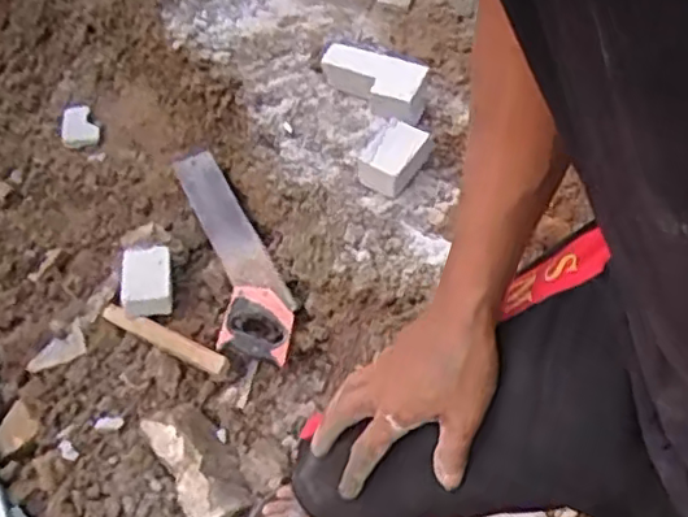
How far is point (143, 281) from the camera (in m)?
1.27
